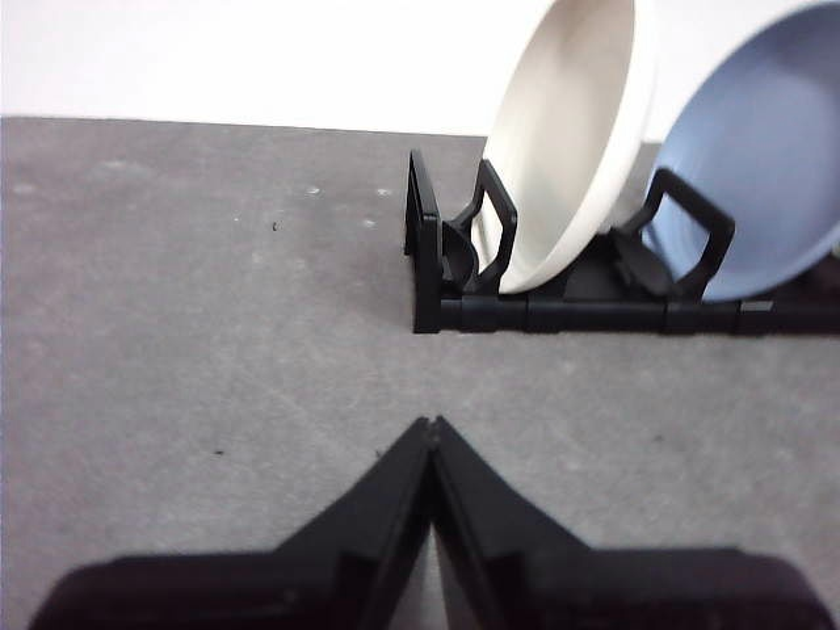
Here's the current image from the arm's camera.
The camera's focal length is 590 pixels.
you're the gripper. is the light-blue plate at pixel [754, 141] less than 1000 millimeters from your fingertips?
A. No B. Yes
B
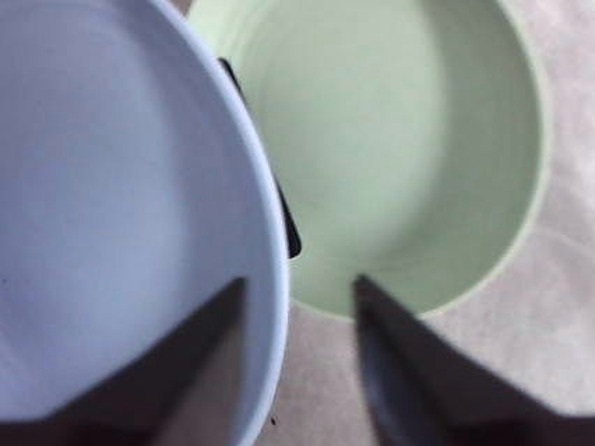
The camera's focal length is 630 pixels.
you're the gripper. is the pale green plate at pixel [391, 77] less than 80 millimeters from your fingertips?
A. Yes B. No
B
